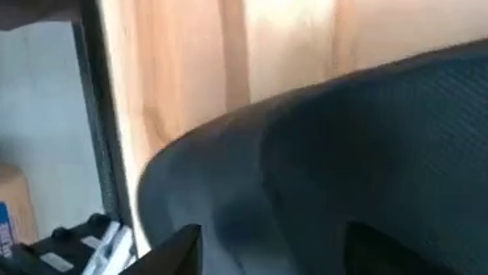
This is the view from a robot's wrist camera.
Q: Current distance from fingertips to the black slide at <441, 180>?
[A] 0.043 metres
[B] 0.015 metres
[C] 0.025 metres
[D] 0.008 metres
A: A
